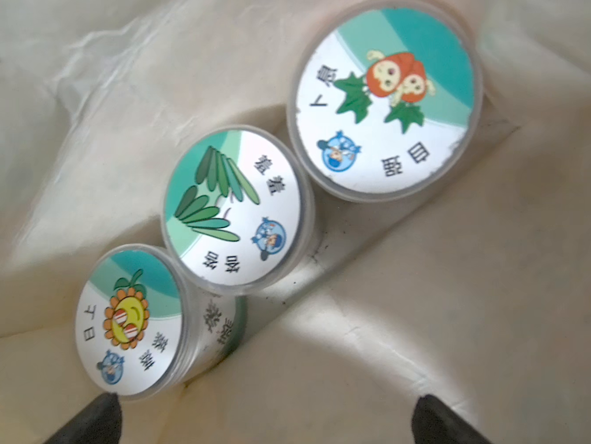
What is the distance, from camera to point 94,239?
17.4 cm

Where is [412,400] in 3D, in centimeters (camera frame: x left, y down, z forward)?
(-6.1, 8.8, 15.9)

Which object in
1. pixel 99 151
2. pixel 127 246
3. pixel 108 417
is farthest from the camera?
pixel 127 246

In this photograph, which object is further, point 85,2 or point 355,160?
point 355,160

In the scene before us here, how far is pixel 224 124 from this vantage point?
0.182 meters

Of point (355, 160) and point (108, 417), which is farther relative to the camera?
point (355, 160)

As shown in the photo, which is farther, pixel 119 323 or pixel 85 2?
pixel 119 323

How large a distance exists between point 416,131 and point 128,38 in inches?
5.13

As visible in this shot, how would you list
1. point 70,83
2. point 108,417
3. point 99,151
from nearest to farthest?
point 108,417 → point 70,83 → point 99,151

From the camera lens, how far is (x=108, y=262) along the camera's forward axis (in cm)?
16.9

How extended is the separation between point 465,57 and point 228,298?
0.182 meters

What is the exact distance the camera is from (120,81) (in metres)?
0.129

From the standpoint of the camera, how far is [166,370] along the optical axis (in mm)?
151

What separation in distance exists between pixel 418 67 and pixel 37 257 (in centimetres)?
22.2

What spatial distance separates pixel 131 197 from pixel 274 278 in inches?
3.97

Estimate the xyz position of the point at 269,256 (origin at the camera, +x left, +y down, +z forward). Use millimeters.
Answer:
(14, 17, 152)

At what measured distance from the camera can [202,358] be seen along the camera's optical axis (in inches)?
7.02

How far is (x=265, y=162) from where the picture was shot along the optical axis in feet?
0.508

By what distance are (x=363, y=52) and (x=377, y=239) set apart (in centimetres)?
11.2

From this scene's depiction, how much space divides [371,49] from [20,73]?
0.147 meters

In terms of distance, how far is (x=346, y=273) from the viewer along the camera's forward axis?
0.701 feet

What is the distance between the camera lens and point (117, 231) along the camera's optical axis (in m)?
0.181

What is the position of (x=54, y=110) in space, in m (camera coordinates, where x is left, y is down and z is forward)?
(0.102, -0.044, 0.118)
